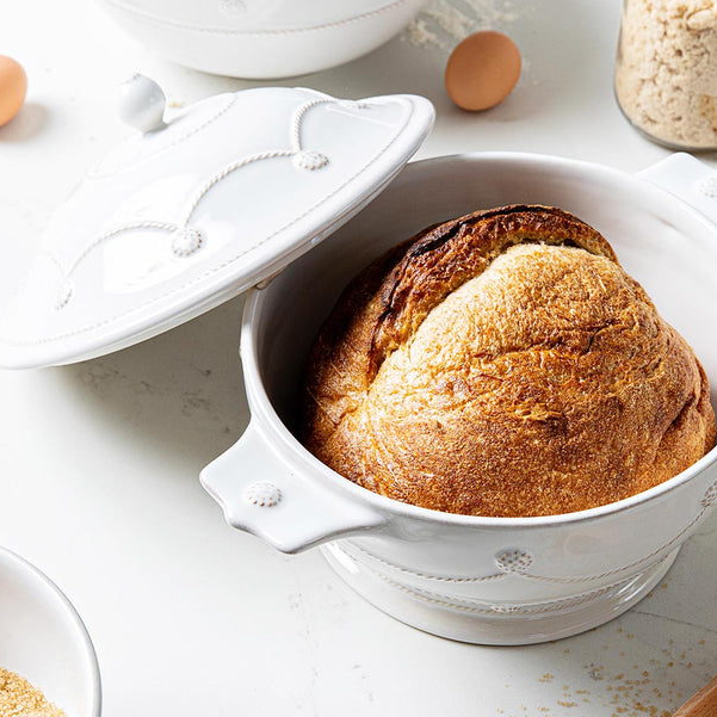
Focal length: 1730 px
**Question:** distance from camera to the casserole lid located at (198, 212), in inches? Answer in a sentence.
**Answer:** The casserole lid located at (198, 212) is at a depth of 33.1 inches.

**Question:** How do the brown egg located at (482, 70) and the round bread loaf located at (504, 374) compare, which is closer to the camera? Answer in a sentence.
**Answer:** Of the round bread loaf located at (504, 374) and the brown egg located at (482, 70), the one nearer the lens is the round bread loaf.

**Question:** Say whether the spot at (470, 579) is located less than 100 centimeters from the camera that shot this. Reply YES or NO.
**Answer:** YES

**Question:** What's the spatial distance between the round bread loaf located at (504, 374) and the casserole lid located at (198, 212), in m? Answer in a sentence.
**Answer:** The distance of the round bread loaf located at (504, 374) from the casserole lid located at (198, 212) is about 0.169 meters.

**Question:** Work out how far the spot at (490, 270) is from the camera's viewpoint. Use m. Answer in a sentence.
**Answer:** Looking through the camera, the spot at (490, 270) is about 0.835 meters away.

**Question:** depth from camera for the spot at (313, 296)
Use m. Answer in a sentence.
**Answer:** The spot at (313, 296) lies at roughly 0.926 meters from the camera.

